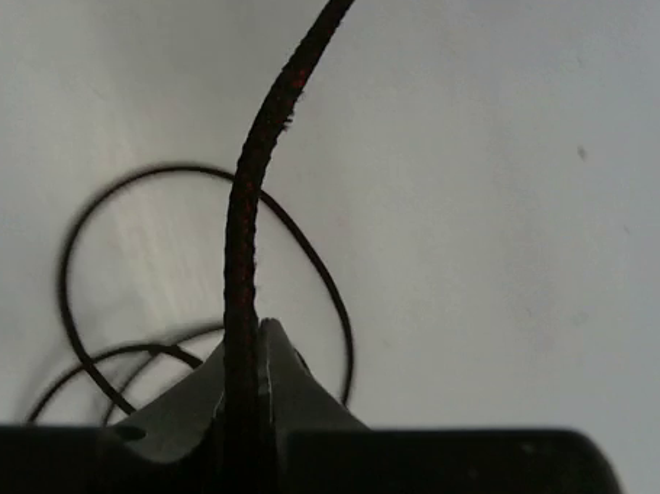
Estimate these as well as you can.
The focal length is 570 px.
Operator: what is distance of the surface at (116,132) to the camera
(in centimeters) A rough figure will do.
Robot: 24
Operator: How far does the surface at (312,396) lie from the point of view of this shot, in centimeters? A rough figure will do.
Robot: 9
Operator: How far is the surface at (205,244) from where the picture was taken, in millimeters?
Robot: 264
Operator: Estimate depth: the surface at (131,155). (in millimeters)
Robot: 241
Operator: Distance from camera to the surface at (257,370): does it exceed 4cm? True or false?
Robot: true
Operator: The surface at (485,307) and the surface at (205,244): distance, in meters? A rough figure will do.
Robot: 0.19
